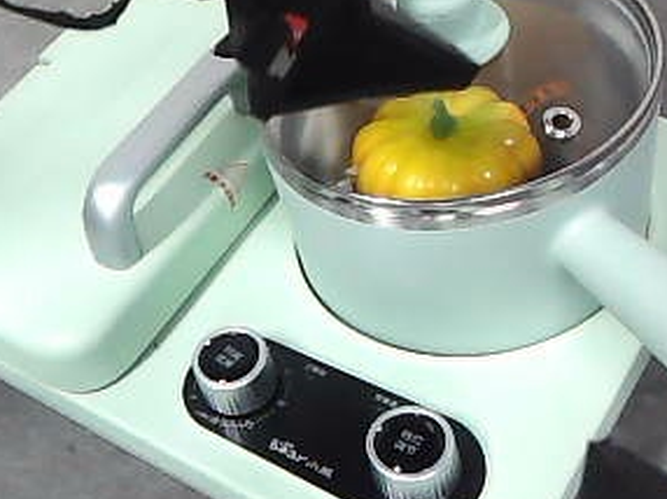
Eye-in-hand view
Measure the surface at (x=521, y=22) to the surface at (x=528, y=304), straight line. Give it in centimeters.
Around 12.2 cm.
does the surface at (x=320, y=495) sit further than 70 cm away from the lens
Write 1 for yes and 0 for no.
0
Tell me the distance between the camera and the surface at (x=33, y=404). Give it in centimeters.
Around 53.4 cm.
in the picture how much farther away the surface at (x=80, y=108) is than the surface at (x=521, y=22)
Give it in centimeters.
Around 9.2 cm.
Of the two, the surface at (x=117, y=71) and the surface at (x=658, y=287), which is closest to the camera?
The surface at (x=658, y=287).
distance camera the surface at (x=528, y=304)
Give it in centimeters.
Around 42.0 cm.
